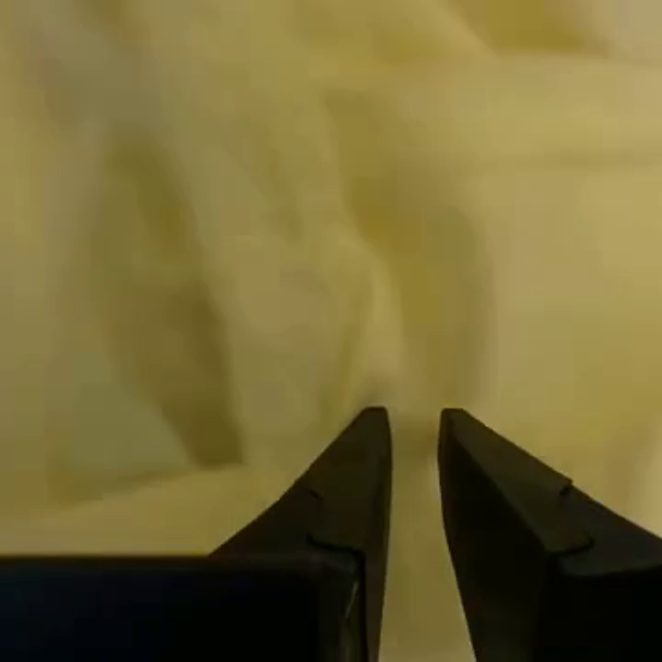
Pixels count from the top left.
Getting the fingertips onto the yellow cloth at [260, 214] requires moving 0.031 m to the left, 0.039 m up and 0.017 m forward.
